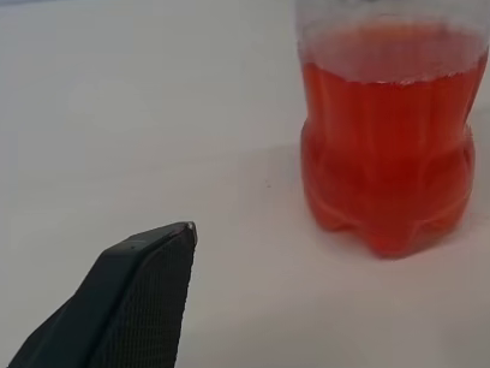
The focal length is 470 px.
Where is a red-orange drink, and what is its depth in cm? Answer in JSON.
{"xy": [392, 88], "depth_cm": 13.8}
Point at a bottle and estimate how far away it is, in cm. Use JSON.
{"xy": [402, 178], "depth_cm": 15.8}
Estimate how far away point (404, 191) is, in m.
0.161
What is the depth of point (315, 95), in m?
0.155
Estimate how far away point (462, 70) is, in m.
0.144
